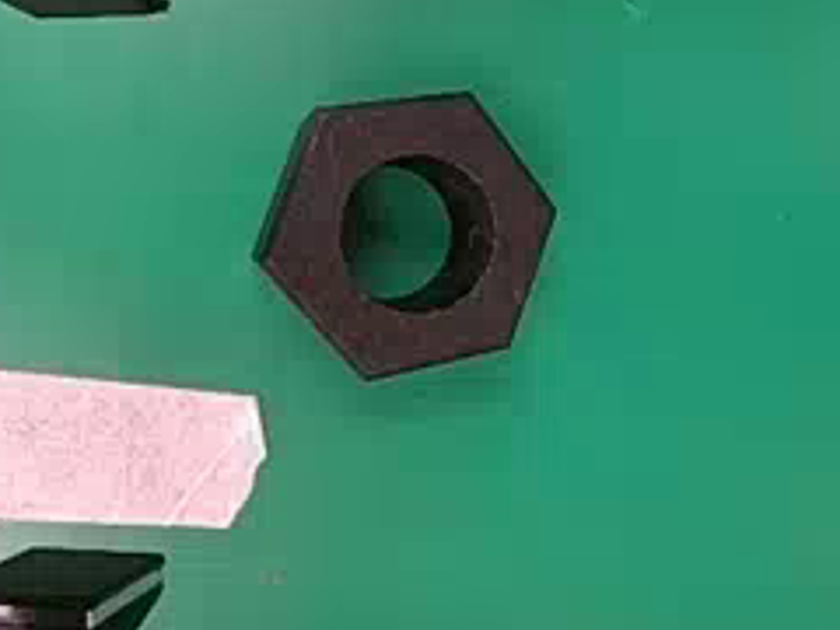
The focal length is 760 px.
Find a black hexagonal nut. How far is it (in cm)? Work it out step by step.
Position in the image: (435, 134)
Edges: (357, 370), (454, 97)
Span in pixels = √((454 - 357)² + (370 - 97)²) = 290 px
Physical span ≈ 9.3 cm
Distance from the camera = focal length · physical span / span in pixels = 760 · 9.3 / 290 = 24.4 cm
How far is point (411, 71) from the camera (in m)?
0.296
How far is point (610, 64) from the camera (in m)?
0.327
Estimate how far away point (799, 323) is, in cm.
37.1
